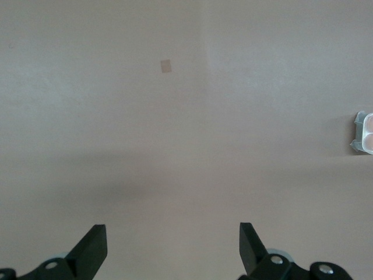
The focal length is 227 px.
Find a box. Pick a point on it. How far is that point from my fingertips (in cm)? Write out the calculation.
Where the fingertips would meet: at (174, 227), depth ≈ 16.4 cm
Box: at (364, 133), depth ≈ 55.1 cm
Forward = object depth - fingertip depth = 55.1 - 16.4 = 38.7 cm
Right of the fingertips ≈ 44.5 cm
Down from the fingertips ≈ -8.5 cm
Total distance = √(forward² + right² + down²) = √(38.7² + 44.5² + (-8.5)²) = 59.6 cm
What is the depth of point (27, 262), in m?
0.62
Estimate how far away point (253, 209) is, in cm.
60.4
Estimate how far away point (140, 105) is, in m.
0.56
